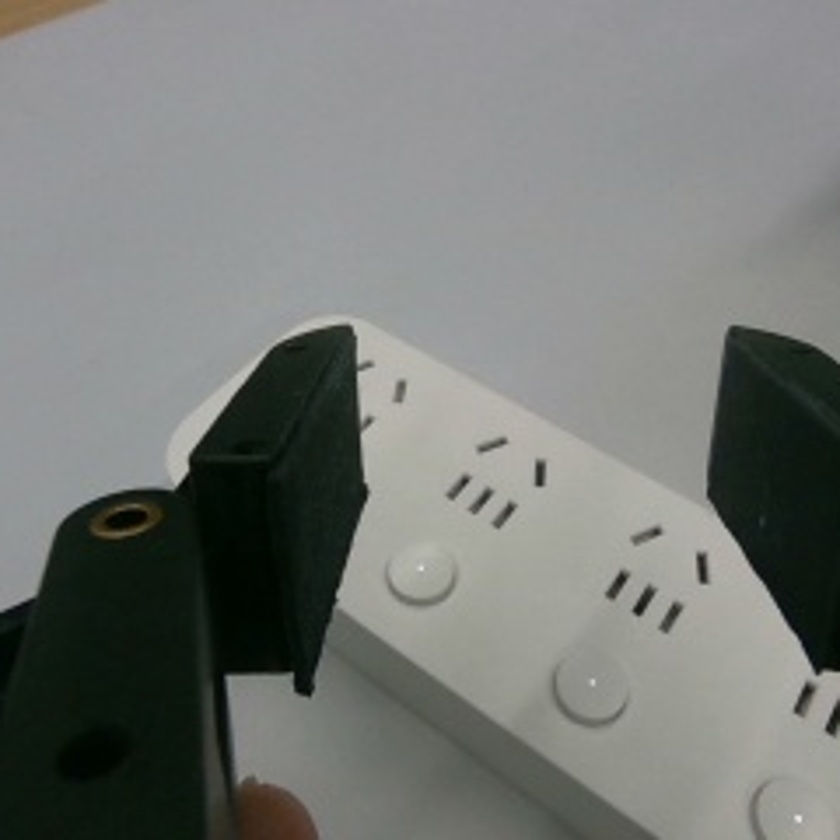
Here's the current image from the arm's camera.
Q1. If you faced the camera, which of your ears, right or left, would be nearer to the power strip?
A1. Left.

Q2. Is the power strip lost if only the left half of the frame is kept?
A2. Yes.

